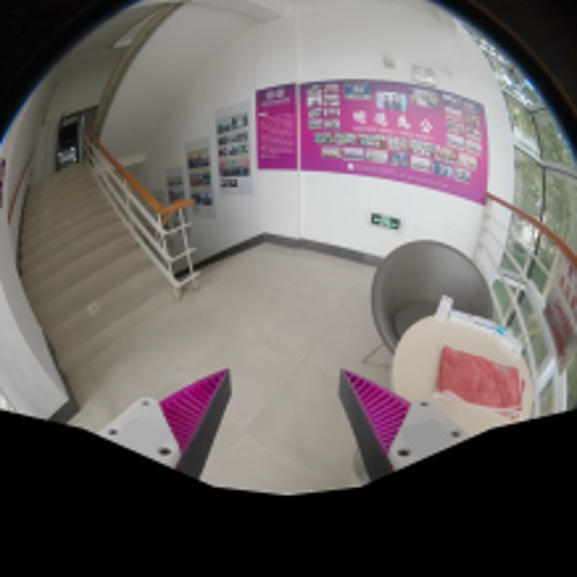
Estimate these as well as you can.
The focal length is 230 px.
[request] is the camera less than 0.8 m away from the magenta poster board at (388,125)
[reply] No
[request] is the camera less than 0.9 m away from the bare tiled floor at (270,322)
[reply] No
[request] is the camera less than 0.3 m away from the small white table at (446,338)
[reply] No
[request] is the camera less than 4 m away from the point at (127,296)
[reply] Yes
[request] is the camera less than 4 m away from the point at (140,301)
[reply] Yes
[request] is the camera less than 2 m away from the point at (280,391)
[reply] Yes
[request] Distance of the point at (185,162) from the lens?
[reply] 3.40 m
